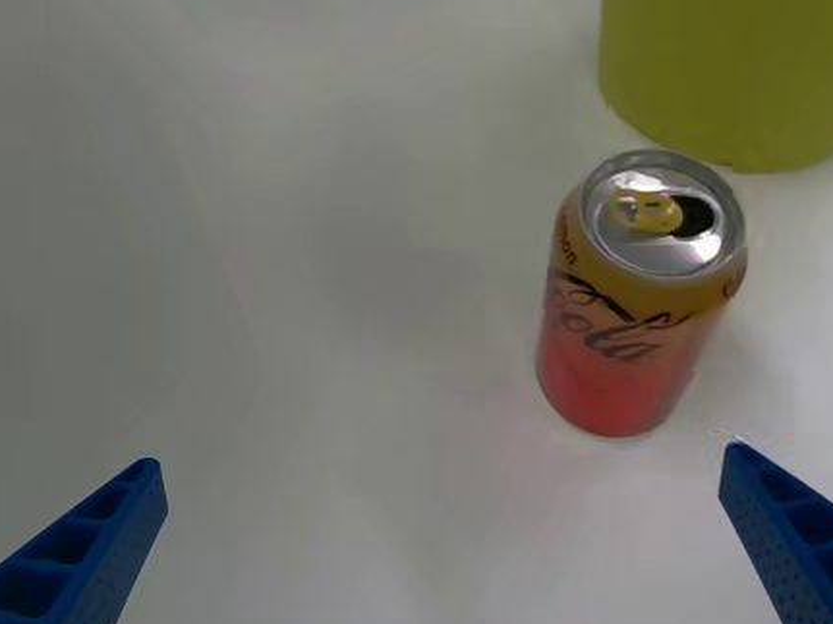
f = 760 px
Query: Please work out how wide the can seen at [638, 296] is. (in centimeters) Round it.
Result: 6
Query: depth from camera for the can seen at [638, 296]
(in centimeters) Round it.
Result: 24
